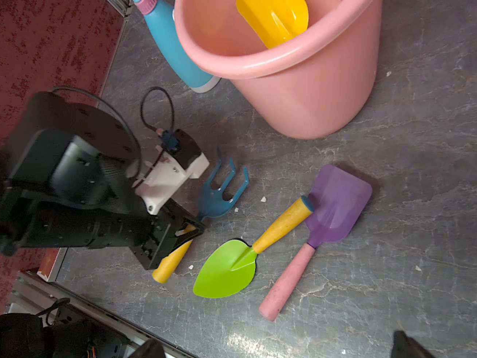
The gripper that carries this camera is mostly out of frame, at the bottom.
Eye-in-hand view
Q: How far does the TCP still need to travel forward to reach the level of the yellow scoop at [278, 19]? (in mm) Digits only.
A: 329
